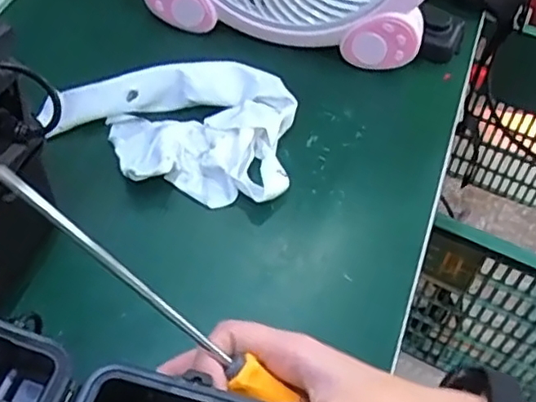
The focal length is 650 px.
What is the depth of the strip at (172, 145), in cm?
48.9
